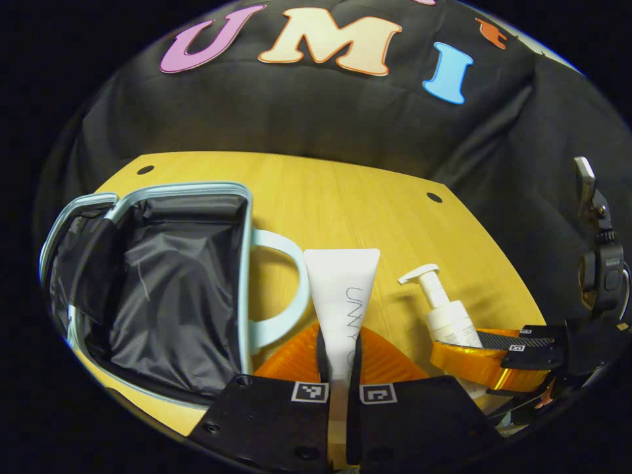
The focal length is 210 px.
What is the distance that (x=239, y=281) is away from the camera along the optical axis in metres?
0.170

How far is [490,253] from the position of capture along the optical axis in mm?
381

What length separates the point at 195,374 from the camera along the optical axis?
143mm

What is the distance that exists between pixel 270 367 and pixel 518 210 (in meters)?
1.000

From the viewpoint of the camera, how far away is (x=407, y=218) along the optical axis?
16.62 inches

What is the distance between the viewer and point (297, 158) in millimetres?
572

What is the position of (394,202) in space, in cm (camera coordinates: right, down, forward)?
(18.2, -9.4, 46.6)

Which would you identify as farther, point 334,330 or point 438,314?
point 438,314

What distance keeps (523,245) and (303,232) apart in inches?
39.59

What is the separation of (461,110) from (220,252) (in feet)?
2.632

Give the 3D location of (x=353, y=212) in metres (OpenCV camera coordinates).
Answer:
(0.073, -0.055, 0.404)

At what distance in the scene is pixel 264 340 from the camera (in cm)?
15.4

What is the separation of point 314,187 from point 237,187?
21.3 cm

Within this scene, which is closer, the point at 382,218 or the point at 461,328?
the point at 461,328

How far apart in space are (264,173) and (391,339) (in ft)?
1.499

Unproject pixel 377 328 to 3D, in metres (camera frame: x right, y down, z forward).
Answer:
(0.071, 0.127, 0.225)

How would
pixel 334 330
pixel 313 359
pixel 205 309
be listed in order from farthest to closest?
pixel 205 309 → pixel 334 330 → pixel 313 359

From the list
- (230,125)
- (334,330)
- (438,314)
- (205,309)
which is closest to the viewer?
(334,330)

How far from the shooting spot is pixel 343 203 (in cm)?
42.1

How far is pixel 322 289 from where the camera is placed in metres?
0.125

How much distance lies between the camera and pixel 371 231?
0.368 meters

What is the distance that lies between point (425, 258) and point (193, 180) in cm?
52.6
